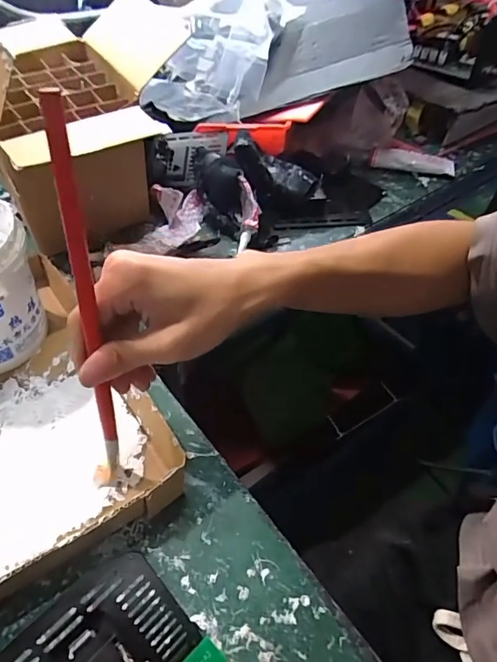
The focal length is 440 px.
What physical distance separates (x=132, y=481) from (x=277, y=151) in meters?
0.44

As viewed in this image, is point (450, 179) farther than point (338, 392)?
No

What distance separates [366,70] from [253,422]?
0.70m

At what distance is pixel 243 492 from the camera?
32.7 centimetres

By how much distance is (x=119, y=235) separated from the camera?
0.54 m

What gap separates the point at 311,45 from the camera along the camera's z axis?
1.999 feet

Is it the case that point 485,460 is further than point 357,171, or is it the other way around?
point 485,460

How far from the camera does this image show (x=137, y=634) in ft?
0.76

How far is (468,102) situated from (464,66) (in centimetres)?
7.4

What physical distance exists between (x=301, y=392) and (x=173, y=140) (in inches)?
25.60

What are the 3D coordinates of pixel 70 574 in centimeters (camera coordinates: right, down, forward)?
(-12.5, 17.1, 28.0)

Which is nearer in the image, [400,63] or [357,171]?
[400,63]

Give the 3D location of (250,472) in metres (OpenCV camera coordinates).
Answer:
(-0.003, 0.311, 0.935)

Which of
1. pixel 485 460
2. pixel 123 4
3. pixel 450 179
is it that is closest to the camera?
pixel 123 4

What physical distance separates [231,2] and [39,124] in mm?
302

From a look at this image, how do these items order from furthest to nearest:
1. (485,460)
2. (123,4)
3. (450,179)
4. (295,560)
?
(485,460) > (450,179) > (123,4) > (295,560)

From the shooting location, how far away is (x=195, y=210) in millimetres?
553

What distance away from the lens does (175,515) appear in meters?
0.31

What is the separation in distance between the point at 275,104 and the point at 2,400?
472mm

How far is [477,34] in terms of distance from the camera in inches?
25.85

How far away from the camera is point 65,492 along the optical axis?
1.034ft

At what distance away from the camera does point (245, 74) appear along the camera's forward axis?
1.799 ft

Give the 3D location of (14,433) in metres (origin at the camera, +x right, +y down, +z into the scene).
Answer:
(-0.198, 0.087, 0.344)
